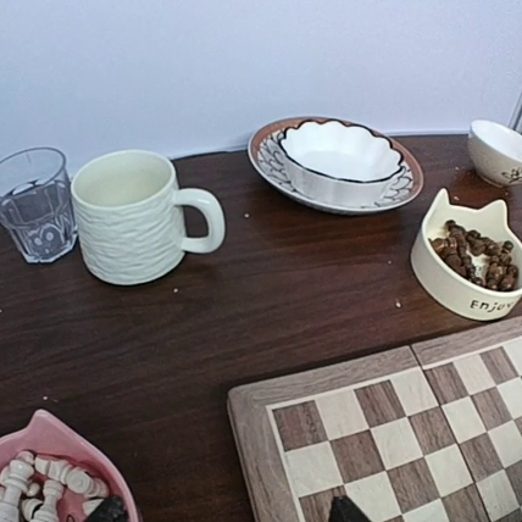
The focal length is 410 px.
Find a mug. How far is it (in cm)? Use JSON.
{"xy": [128, 217], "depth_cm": 30.7}
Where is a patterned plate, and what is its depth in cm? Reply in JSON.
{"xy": [265, 156], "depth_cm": 44.8}
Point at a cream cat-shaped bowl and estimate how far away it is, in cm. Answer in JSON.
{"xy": [439, 275], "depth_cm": 33.8}
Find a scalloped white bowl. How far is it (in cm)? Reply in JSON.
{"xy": [340, 153], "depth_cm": 47.1}
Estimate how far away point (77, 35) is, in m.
0.368
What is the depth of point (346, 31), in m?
0.446
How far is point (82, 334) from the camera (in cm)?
33.0
